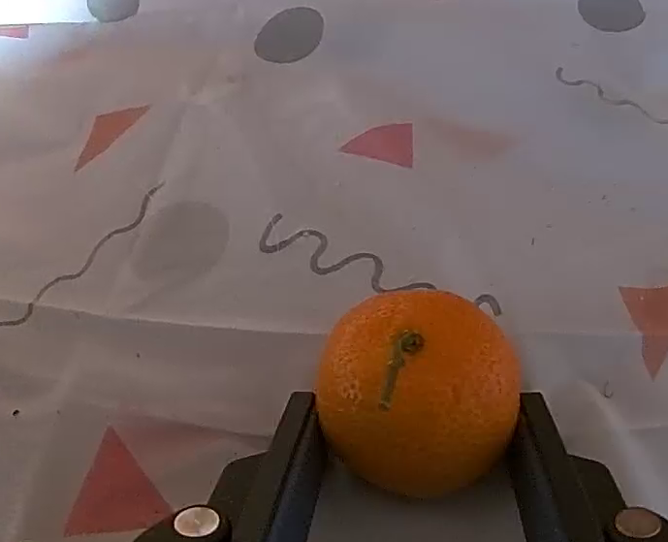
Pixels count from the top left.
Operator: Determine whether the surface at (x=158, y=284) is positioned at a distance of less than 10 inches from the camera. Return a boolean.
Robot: True
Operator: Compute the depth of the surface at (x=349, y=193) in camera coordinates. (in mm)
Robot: Seen from the camera, the surface at (x=349, y=193) lies at a depth of 173 millimetres.
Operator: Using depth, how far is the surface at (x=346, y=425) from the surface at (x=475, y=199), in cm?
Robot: distance from the surface at (x=346, y=425) to the surface at (x=475, y=199) is roughly 8.7 centimetres
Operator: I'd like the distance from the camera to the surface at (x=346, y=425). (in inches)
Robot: The surface at (x=346, y=425) is at a depth of 4.1 inches.
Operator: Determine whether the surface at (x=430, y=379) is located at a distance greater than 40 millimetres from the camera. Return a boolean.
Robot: True
